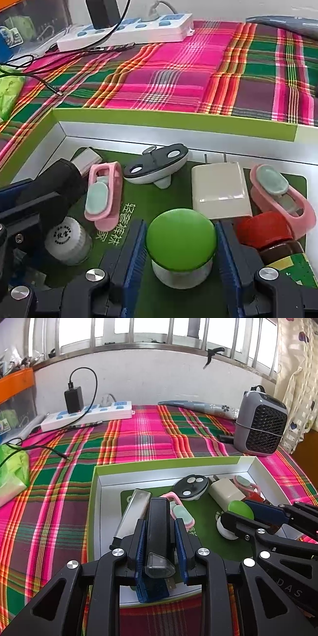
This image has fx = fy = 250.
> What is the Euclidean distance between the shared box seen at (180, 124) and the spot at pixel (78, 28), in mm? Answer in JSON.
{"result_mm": 411}
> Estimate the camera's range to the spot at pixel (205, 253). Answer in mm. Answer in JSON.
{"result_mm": 106}
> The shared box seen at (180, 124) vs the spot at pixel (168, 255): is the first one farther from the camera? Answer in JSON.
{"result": true}
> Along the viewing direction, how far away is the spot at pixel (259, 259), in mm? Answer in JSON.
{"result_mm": 85}
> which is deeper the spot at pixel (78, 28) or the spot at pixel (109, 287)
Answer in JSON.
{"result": "spot at pixel (78, 28)"}
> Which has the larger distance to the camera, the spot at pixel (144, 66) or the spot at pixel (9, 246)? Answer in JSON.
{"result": "spot at pixel (144, 66)"}
